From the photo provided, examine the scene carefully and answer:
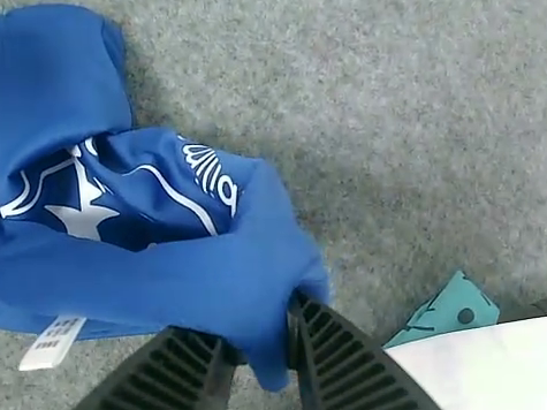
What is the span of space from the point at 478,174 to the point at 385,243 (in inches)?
3.32

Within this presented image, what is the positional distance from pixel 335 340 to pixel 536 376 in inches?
8.99

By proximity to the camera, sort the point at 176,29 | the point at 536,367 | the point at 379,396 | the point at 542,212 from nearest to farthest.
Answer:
the point at 379,396 < the point at 536,367 < the point at 176,29 < the point at 542,212

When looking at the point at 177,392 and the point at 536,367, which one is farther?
the point at 536,367

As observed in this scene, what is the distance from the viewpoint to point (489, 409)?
0.913ft

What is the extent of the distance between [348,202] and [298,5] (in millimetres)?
128

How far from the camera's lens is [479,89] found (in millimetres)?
353

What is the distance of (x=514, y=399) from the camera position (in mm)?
279

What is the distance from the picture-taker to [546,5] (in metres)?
0.37

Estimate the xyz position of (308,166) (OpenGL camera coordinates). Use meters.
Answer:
(0.022, 0.024, -0.324)

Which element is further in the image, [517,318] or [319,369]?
[517,318]

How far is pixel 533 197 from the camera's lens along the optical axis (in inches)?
14.06

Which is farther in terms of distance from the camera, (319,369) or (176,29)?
(176,29)

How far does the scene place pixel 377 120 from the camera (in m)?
0.34

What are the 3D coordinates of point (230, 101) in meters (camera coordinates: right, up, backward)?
(-0.025, 0.062, -0.316)

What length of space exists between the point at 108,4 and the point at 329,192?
0.17 meters

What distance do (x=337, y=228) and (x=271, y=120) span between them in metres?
0.08

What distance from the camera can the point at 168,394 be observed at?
0.09m

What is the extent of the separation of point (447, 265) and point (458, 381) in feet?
0.28

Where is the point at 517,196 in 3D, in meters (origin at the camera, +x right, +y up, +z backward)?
(0.171, 0.006, -0.354)

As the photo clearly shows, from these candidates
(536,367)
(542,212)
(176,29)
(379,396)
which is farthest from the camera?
(542,212)

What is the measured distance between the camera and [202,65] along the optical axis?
314 millimetres

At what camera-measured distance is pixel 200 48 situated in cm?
31.5
